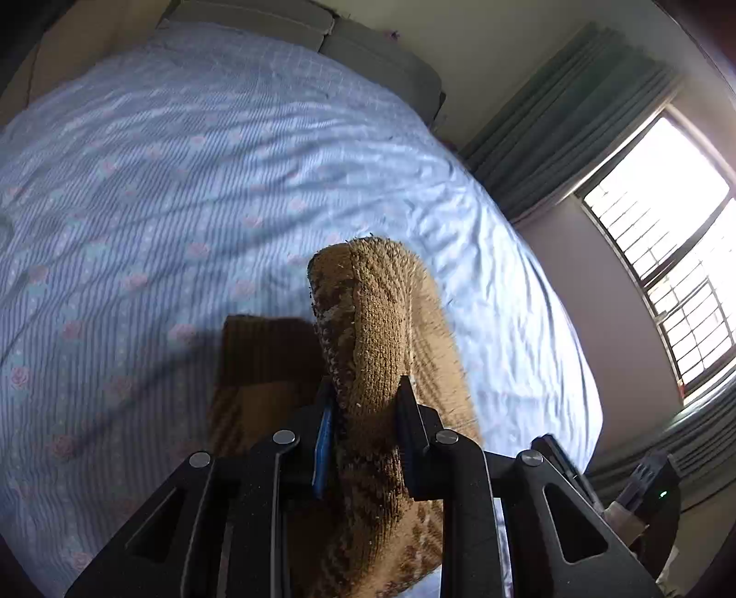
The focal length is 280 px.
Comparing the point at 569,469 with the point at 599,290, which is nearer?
the point at 569,469

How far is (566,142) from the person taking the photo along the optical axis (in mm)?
1332

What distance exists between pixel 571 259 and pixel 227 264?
6.348 ft

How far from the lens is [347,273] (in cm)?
12.6

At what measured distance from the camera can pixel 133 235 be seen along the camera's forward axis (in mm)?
185

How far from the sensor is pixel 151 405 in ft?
0.48

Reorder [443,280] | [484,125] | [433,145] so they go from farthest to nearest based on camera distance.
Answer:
[484,125] → [433,145] → [443,280]

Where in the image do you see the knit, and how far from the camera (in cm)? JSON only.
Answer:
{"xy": [377, 313], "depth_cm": 12.1}

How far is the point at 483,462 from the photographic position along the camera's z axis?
0.06m

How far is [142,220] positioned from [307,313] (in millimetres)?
191

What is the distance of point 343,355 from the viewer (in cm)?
11.1

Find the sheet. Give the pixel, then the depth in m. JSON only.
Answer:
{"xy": [184, 161], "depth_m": 0.262}

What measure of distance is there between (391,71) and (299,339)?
1804mm

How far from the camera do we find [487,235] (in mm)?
736

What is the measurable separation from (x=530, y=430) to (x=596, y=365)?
1.38 m

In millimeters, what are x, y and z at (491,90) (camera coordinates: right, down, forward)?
(1037, -1816, 1597)

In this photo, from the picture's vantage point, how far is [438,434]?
0.08 m

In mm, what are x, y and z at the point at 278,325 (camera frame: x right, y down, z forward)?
(-58, 9, 188)

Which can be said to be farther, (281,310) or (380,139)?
(380,139)
